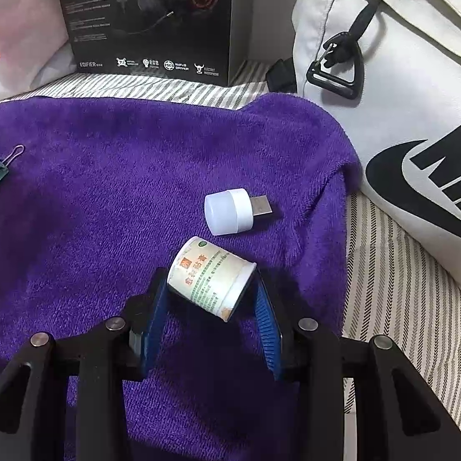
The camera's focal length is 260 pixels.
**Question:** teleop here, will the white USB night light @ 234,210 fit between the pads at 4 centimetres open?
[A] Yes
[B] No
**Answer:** A

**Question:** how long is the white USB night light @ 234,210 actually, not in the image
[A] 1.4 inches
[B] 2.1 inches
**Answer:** A

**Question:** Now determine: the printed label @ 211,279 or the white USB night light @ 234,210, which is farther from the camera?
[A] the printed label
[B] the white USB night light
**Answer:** B

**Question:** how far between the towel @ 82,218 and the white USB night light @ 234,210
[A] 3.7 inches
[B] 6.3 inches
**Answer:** A

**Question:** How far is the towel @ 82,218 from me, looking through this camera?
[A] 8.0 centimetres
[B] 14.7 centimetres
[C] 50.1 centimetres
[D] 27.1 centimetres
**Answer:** B

